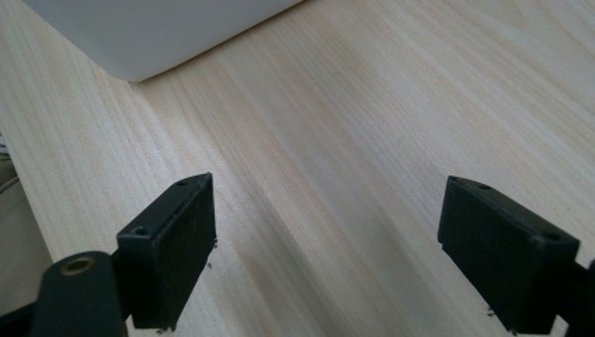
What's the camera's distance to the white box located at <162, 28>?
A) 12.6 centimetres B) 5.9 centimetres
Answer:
A) 12.6 centimetres
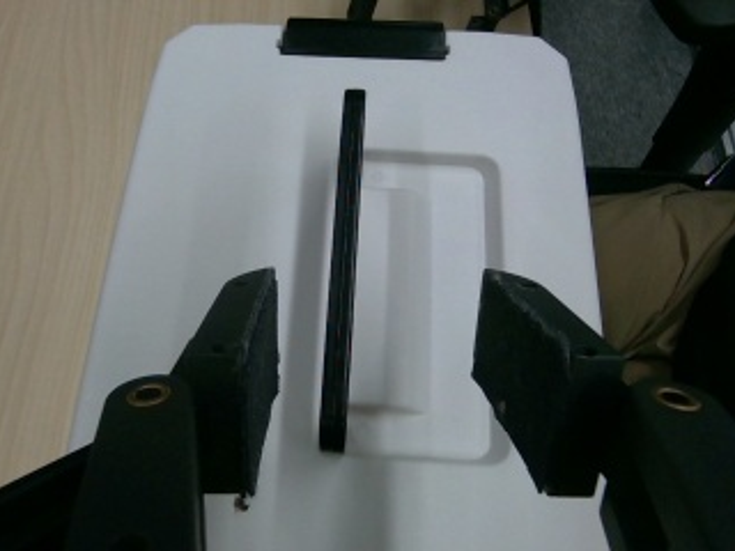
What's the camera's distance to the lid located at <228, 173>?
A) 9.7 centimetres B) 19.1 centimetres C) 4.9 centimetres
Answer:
B) 19.1 centimetres
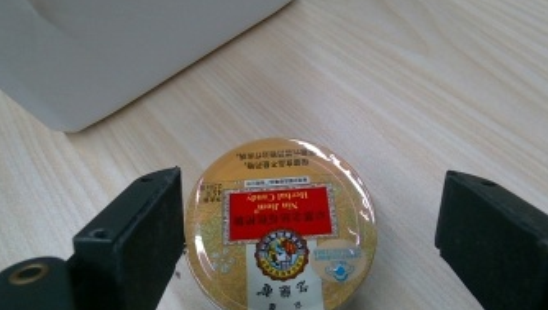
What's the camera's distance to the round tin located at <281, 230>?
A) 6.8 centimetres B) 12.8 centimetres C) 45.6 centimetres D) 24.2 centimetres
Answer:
B) 12.8 centimetres
